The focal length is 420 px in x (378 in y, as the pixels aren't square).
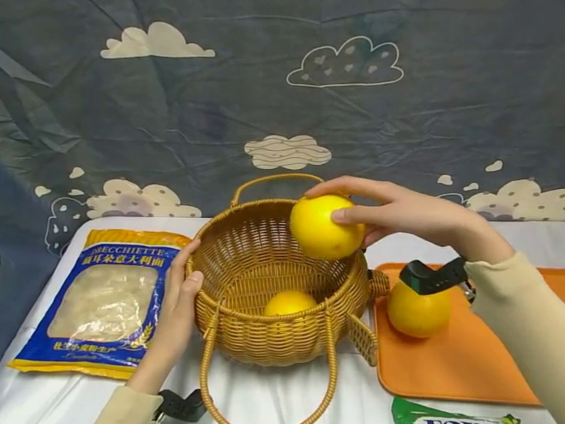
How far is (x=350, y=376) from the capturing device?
0.491 meters

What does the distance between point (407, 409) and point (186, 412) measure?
243 millimetres

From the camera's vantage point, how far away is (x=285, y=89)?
0.536 m

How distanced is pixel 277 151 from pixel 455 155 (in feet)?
0.828

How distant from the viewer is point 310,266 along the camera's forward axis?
614 mm

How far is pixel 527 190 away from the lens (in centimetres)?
63.1

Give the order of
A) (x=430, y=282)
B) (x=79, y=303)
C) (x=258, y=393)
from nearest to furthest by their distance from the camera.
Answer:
(x=430, y=282) → (x=258, y=393) → (x=79, y=303)

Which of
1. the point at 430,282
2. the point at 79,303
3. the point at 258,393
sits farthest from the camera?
the point at 79,303

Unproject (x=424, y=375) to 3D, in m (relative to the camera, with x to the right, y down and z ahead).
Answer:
(0.172, 0.219, 0.485)

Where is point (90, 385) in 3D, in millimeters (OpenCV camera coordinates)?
(-238, 239, 499)

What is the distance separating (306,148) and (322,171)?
45mm

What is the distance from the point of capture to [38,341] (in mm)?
518

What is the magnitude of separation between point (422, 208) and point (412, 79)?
230 mm

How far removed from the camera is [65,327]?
52.4 centimetres

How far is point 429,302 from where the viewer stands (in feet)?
1.617

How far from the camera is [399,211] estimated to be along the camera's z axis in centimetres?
37.2

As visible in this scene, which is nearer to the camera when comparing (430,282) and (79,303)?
(430,282)

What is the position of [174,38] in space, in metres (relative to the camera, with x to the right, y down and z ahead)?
(-0.124, -0.219, 0.494)

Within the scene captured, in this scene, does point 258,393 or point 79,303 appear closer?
point 258,393

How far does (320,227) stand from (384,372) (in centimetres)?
23.3

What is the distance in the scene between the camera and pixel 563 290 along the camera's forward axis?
21.65 inches

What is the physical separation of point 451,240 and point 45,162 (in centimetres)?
57.5
